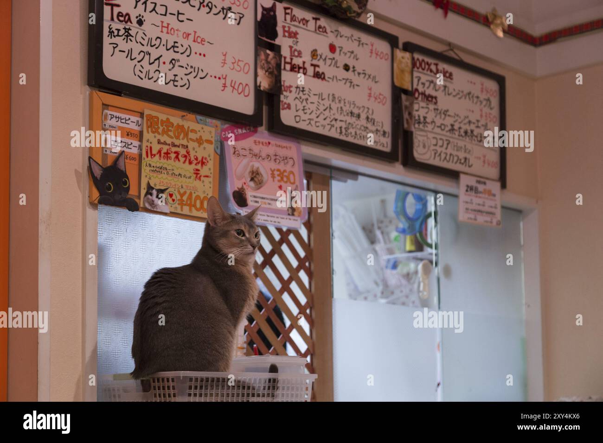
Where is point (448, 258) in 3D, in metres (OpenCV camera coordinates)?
(0.60, 0.15, 2.98)

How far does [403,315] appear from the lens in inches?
110

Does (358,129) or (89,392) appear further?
(358,129)

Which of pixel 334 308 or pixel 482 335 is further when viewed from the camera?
pixel 482 335

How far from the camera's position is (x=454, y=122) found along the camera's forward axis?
2926 mm

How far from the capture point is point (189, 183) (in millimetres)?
1982

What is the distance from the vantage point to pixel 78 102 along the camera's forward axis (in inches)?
70.4

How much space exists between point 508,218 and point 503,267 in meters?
0.23

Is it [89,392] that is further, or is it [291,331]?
[291,331]

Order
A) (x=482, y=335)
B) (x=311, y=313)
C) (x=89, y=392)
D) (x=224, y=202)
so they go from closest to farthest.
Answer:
(x=89, y=392)
(x=224, y=202)
(x=311, y=313)
(x=482, y=335)

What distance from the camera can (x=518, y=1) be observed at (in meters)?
3.30

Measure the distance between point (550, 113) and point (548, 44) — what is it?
31cm

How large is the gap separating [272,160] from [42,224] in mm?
775

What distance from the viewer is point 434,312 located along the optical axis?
2.89 meters

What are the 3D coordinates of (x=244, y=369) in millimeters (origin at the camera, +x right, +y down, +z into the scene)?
(-146, 381, 1894)

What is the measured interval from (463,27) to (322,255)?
1186 mm

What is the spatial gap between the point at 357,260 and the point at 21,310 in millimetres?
1450

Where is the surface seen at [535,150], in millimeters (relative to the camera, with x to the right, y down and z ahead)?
(1055, -318, 3312)

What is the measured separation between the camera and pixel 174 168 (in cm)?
194

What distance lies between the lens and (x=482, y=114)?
3057 millimetres

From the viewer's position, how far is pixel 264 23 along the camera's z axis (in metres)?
2.26

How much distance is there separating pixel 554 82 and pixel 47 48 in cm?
233

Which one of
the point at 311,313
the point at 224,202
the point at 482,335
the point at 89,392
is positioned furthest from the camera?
the point at 482,335
